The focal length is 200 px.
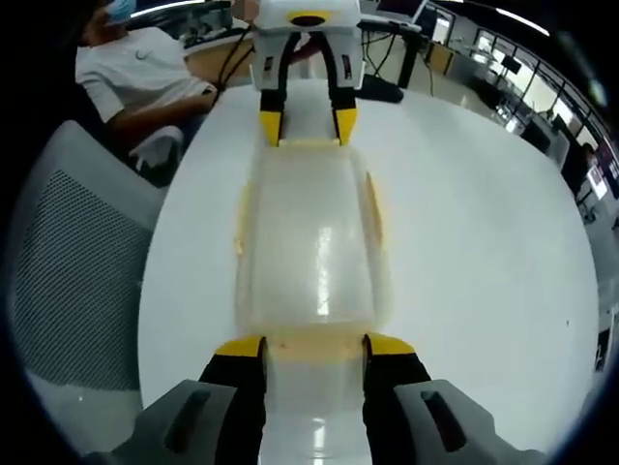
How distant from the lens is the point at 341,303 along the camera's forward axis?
5.41 inches

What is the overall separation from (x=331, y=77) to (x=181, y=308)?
0.240 meters

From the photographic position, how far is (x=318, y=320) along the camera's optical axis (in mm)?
132

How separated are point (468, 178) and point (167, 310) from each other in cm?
36.2

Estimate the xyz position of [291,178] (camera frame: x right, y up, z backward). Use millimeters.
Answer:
(-19, 55, -180)

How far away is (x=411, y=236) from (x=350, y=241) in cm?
5.9

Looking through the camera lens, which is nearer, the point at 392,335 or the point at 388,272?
the point at 392,335

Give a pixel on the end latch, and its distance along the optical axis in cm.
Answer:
[314,350], 12.2 cm

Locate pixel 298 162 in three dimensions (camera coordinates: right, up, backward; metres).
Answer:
(-0.014, 0.076, -0.193)

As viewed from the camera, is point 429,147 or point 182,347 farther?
point 429,147

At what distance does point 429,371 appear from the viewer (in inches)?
4.59

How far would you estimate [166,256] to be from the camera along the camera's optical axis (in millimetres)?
153

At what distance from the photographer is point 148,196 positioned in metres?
0.170

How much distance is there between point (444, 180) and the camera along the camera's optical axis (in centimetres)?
19.8

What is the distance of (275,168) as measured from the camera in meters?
0.190

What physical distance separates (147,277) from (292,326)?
14.4cm

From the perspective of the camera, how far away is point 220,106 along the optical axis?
0.263 metres

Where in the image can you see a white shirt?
(144, 73)

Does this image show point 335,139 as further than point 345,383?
Yes

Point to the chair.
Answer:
[78, 281]
